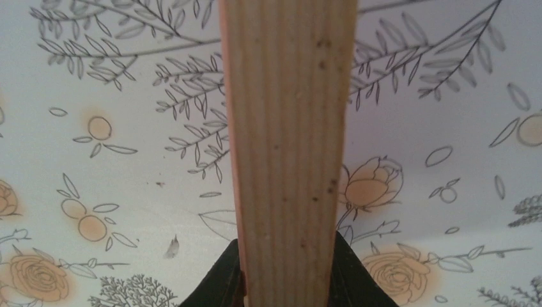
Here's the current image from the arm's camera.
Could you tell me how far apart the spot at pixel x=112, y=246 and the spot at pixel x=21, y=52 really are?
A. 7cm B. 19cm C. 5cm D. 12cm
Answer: A. 7cm
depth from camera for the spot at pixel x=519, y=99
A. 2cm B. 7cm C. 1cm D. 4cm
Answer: B. 7cm
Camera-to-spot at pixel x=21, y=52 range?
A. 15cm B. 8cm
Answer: B. 8cm
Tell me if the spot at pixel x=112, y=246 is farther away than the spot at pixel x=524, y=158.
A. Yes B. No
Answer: A. Yes
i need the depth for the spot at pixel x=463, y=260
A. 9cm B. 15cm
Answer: A. 9cm
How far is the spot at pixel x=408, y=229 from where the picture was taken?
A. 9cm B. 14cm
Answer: A. 9cm
